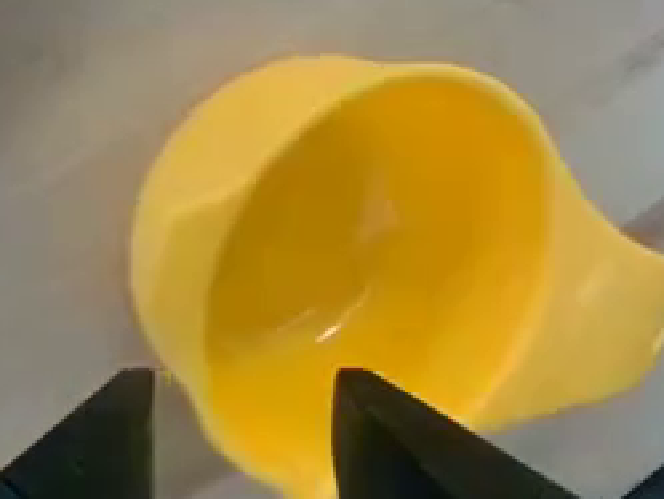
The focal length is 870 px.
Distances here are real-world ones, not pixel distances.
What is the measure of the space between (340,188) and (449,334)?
3.4cm

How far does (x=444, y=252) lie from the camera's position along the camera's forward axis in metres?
0.168

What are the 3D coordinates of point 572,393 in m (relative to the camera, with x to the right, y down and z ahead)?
(0.045, 0.028, 0.175)

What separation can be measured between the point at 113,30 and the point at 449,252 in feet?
0.240

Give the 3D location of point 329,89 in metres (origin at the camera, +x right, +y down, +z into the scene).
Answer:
(-0.001, -0.024, 0.132)

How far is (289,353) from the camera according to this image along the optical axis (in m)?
0.172

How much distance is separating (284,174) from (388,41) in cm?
3.6

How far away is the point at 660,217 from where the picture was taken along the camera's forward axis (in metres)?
0.244

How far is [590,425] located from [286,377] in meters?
0.128

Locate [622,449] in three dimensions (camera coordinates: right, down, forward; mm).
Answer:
(85, 60, 277)

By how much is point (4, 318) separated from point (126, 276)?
2.4cm

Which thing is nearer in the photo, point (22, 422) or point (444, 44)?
point (22, 422)

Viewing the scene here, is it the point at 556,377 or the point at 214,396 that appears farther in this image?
the point at 556,377

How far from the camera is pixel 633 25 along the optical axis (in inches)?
8.33

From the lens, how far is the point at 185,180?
0.135 meters

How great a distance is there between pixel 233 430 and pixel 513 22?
0.349 ft

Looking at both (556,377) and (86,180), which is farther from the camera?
(556,377)

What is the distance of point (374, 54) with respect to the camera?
0.569 ft

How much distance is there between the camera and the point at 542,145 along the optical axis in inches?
5.76

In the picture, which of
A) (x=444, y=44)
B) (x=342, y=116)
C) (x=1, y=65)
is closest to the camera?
(x=1, y=65)

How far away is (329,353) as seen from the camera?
0.173m

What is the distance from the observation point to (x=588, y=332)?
6.79 inches

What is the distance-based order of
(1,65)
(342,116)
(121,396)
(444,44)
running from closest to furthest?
(121,396) → (1,65) → (342,116) → (444,44)
